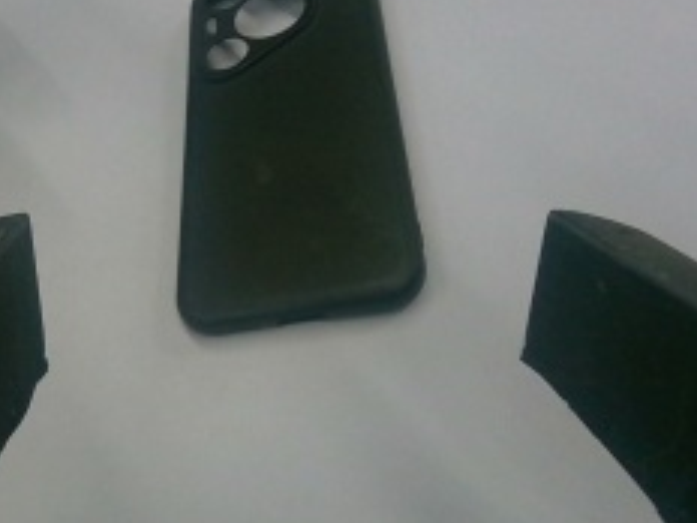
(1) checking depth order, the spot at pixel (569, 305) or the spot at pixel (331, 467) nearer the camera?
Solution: I'd say the spot at pixel (569, 305).
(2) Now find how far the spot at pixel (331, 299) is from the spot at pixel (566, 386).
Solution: ~10.0 centimeters
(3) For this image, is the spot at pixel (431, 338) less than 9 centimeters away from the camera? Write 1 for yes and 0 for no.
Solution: 0
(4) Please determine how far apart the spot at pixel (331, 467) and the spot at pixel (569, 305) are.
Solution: Roughly 9.9 centimeters.
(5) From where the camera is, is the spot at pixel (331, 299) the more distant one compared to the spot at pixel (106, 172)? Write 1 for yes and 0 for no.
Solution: 0
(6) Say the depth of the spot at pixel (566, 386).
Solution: Maybe 10.2 centimeters.
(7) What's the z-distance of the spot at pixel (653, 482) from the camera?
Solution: 8.6 centimeters from the camera.
